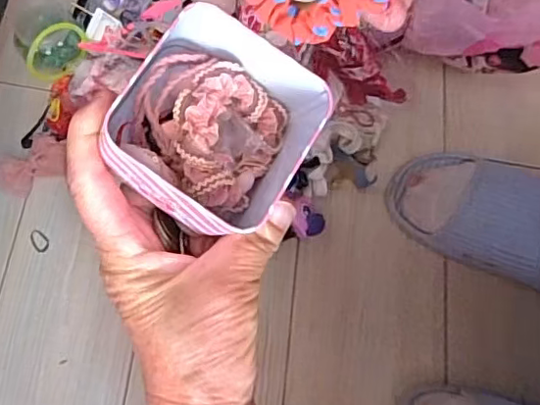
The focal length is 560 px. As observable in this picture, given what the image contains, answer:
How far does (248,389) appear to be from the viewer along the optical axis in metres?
0.25

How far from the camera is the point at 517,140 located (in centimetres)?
59.2

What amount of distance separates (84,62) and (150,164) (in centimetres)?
35.7

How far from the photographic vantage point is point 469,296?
22.01 inches

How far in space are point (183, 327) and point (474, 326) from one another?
14.85 inches

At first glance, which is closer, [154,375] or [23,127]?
[154,375]

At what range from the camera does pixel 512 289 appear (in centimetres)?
55.6

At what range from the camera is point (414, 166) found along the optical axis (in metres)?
0.57

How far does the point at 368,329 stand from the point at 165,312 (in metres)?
0.34

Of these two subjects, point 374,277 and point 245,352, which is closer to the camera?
point 245,352

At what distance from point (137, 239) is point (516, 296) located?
0.41 m

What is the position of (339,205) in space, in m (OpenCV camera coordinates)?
(0.061, 0.000, 0.569)

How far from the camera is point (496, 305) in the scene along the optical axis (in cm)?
55.5

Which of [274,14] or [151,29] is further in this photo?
[151,29]

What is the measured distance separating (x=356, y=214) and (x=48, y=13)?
1.211 feet

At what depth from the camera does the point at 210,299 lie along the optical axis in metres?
0.24

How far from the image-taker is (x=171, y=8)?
51.4cm

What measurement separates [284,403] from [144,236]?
1.035 ft

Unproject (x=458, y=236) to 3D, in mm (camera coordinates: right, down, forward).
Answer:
(154, 25, 541)

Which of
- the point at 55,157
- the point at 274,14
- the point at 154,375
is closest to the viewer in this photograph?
the point at 274,14

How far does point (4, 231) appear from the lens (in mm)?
505

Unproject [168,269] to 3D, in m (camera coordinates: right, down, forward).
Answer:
(-0.045, 0.028, 0.247)

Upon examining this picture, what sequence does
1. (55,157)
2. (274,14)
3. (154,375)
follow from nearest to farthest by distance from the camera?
(274,14), (154,375), (55,157)
